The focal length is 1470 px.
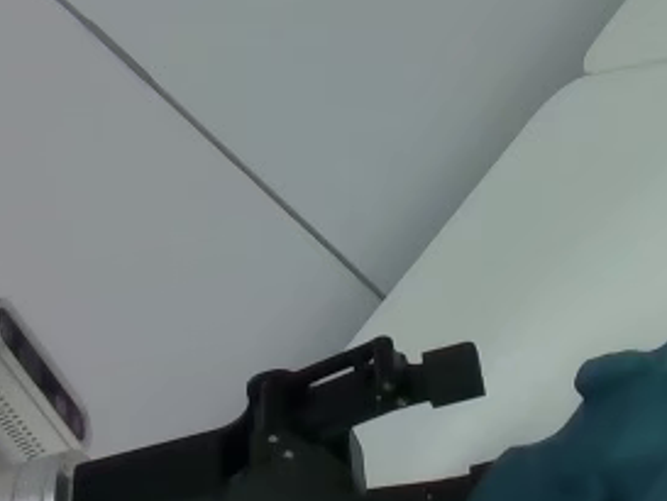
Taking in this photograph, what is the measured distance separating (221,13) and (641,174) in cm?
28.3

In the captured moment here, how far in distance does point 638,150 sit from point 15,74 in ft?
1.11

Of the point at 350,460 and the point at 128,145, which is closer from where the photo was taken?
the point at 350,460

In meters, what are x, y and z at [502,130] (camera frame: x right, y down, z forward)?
(0.108, -0.077, 0.940)

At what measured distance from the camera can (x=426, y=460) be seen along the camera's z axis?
67.5 centimetres

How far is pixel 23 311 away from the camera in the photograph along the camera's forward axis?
2.722 ft

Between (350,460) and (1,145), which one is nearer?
(350,460)

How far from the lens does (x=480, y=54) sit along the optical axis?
931 mm

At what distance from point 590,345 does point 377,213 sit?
12.01 inches

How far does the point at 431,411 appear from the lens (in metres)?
0.70

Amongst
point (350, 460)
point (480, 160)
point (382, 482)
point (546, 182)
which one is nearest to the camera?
point (350, 460)

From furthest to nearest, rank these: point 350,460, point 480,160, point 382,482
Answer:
point 480,160, point 382,482, point 350,460

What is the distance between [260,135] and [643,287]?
31.9 cm

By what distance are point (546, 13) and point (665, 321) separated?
0.40 meters

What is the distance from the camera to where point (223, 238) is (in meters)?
0.88

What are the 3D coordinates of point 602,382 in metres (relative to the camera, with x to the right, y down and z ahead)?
(0.106, 0.052, 0.579)

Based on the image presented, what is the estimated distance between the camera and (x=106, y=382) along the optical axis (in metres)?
0.86

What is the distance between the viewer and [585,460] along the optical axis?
54.9cm

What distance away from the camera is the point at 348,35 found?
2.934 ft

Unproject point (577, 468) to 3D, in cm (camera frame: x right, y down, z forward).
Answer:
(9.0, 8.0, 54.6)

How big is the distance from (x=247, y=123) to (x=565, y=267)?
25.2cm

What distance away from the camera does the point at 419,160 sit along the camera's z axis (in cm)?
92.1

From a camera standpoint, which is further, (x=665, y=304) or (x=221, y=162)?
(x=221, y=162)
